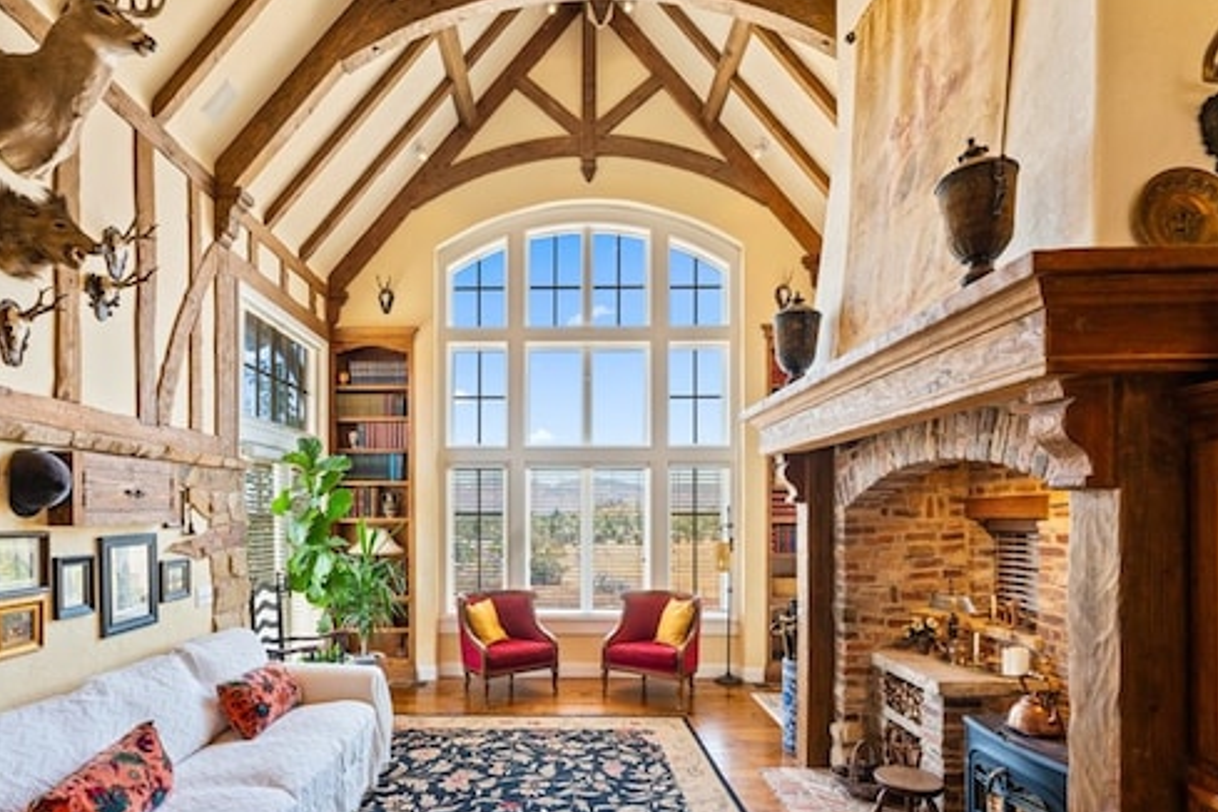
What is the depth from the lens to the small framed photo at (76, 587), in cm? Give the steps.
Edge pixels: (73, 555), (73, 618)
Real span across the view ≈ 27.2 cm
Apparent span = 618 − 555 = 63 px
Focal length ≈ 690 px
Distance from the camera = focal length × real span ÷ apparent span = 690 × 27.2 ÷ 63 = 297.9 cm
